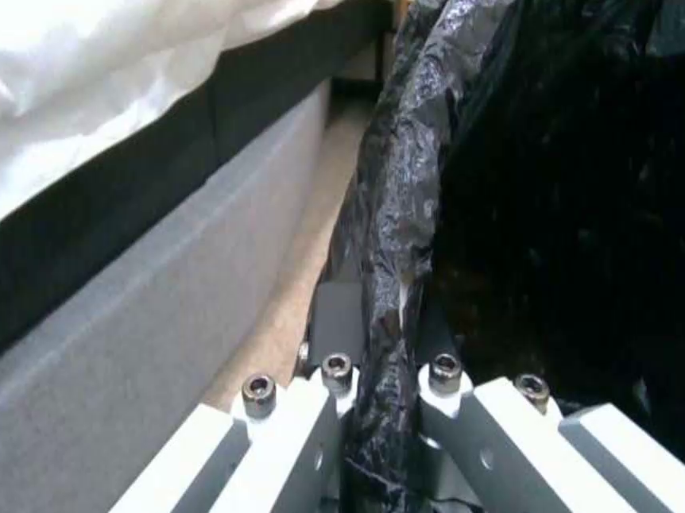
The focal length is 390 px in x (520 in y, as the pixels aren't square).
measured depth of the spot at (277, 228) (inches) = 25.2
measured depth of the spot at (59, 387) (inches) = 12.0
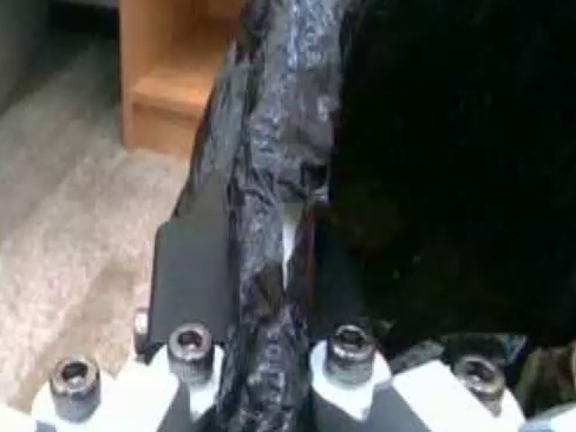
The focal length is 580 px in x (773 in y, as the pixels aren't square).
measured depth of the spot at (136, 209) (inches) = 26.8
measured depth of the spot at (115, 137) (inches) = 31.6
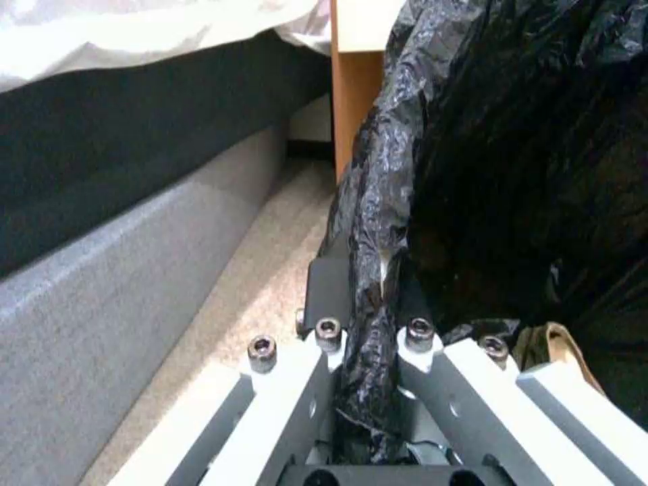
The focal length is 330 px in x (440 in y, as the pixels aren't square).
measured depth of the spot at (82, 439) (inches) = 13.9
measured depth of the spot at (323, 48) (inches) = 26.6
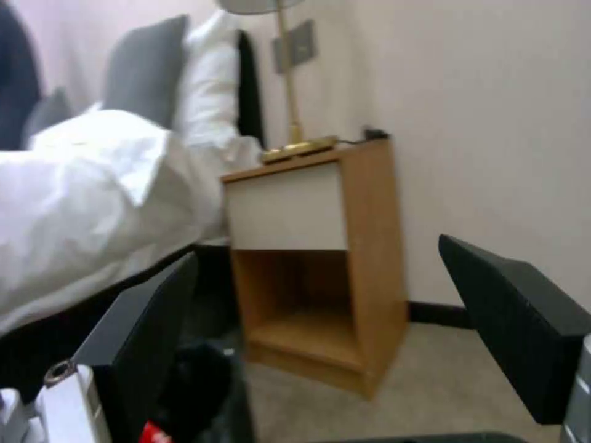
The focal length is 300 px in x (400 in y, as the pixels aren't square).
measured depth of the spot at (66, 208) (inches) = 23.1
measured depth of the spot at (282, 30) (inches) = 32.4
